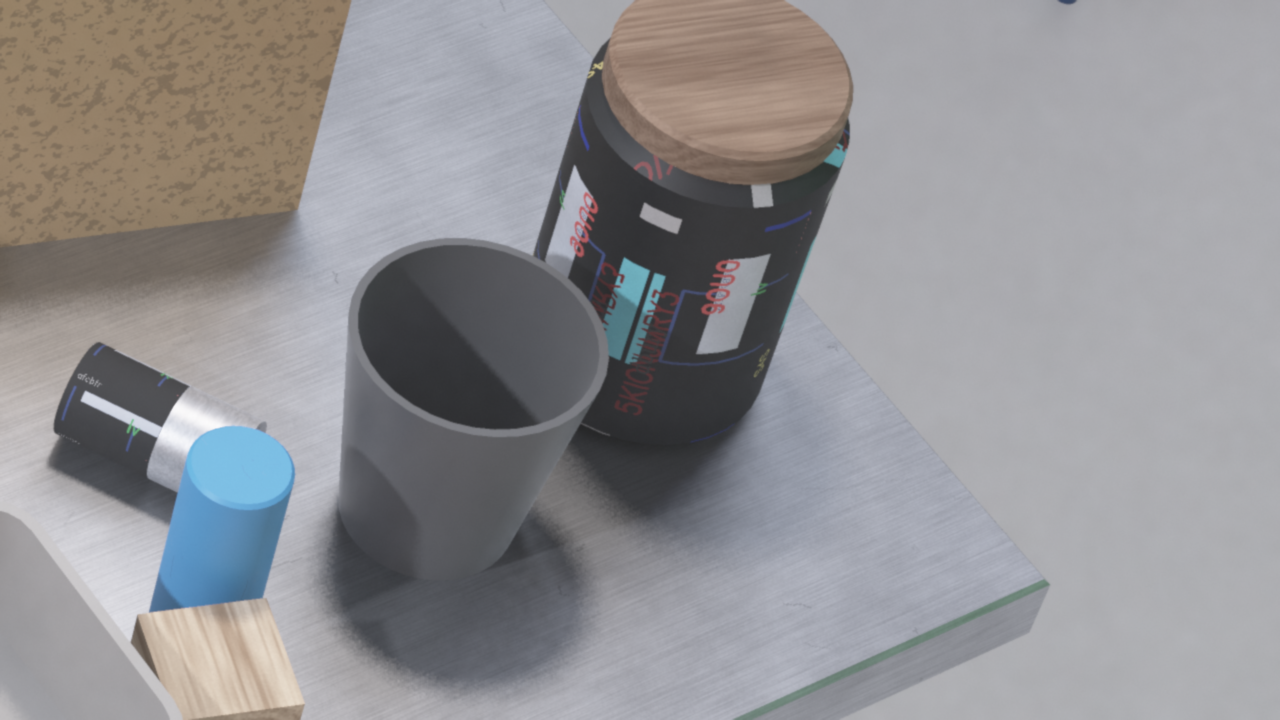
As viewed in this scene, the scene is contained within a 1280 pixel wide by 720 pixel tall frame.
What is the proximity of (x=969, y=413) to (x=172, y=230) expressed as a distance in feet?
3.743

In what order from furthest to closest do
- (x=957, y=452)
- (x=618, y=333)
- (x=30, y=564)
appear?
(x=957, y=452)
(x=618, y=333)
(x=30, y=564)

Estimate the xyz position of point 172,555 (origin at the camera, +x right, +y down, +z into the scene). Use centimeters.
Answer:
(-14.5, 6.1, 162.3)

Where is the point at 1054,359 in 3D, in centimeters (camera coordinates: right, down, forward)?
(23.0, 0.0, 290.1)

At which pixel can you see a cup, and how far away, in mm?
[466, 368], 1709 mm

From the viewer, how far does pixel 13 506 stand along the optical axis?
1.601 meters

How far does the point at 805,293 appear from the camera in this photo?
2892 mm

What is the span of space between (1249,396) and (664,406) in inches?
48.35

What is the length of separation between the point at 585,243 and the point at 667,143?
0.198 ft

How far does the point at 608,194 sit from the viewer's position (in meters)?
1.680

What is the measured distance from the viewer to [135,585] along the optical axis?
1.665m

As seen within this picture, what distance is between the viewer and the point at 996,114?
119.02 inches

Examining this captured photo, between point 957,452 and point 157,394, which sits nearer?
point 157,394

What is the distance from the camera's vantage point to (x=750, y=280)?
5.559ft

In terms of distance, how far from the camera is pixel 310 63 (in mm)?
1735

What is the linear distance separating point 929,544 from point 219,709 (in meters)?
0.284

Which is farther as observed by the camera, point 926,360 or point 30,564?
point 926,360

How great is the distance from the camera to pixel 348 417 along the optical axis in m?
1.663

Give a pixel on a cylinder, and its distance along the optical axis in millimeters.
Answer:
[225,520], 1597 millimeters
